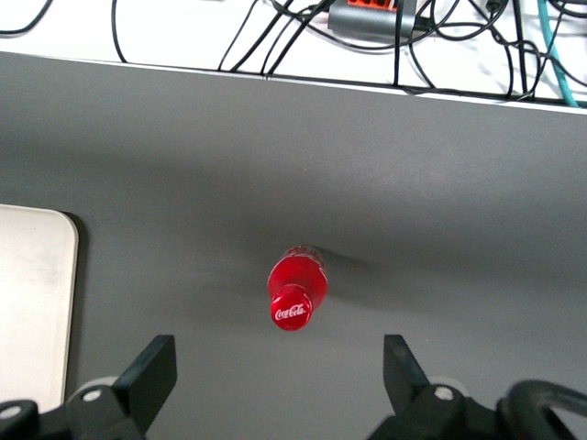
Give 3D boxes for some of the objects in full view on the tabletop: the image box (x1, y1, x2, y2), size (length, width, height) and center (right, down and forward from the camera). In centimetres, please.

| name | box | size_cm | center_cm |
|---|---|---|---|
| red Coca-Cola bottle | [268, 246, 327, 331] | [4.4, 4.3, 18.2] | [0.7, 4.7, 31.8] |

